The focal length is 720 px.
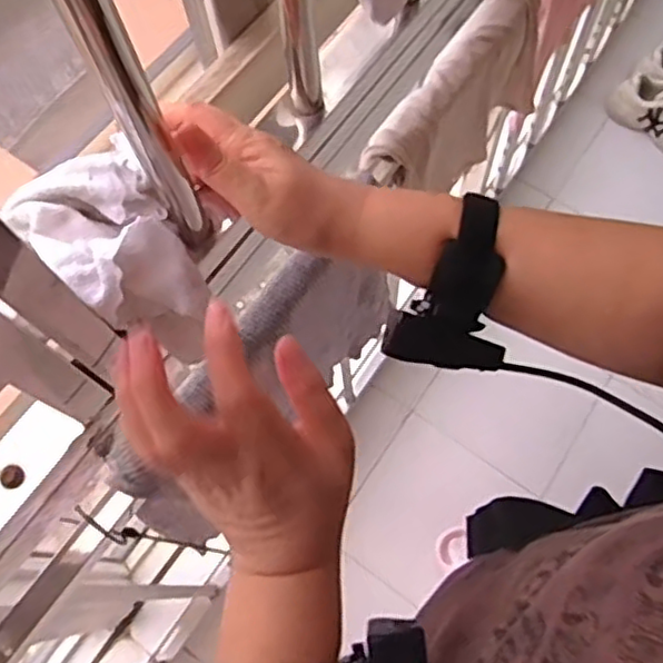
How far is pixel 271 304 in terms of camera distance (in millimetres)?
659

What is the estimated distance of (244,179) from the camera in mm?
381

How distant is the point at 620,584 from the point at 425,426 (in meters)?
1.239

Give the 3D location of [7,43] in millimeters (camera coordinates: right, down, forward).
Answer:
(-159, -141, 342)

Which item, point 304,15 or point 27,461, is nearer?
point 304,15

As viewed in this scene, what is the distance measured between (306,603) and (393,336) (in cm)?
15.5

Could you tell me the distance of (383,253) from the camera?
400mm

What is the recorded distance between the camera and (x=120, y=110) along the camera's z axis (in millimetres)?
332

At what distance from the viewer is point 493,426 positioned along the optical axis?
1.449 metres

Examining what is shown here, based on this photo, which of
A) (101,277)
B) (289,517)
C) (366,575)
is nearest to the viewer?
(289,517)

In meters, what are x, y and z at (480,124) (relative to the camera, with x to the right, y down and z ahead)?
(0.176, -0.247, 0.824)

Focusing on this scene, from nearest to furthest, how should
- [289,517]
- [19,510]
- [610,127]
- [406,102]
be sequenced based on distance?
[289,517] → [19,510] → [406,102] → [610,127]

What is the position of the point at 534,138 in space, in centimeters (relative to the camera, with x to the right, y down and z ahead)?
(42.9, -40.8, 146.8)

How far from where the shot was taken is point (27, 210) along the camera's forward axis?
40.3 centimetres

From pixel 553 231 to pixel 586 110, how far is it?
4.817 ft

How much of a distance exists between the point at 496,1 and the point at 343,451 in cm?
60.8

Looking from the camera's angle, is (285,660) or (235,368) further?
(285,660)

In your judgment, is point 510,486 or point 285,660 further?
point 510,486

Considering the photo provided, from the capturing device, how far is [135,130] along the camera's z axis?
0.351 m

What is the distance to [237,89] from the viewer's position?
54.2 centimetres

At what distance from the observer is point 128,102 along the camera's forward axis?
329 millimetres

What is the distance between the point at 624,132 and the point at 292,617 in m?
1.614

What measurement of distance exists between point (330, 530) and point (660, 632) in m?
0.153
